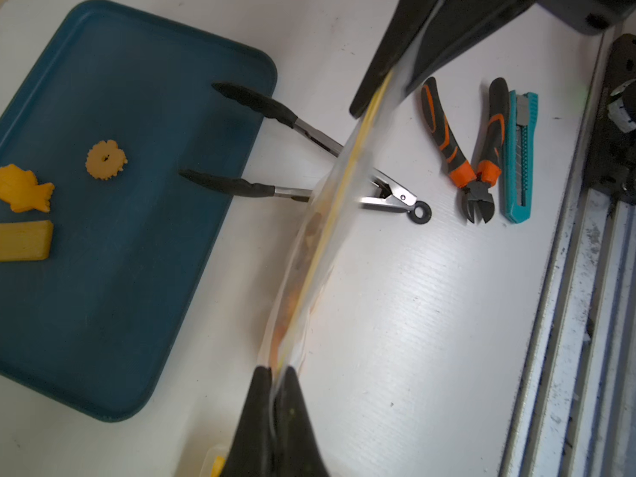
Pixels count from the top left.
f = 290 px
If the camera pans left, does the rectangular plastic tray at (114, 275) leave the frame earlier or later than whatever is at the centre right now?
Later
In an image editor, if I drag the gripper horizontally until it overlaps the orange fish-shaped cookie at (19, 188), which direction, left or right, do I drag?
Left
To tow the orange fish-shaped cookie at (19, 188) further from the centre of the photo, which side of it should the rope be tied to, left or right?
Left
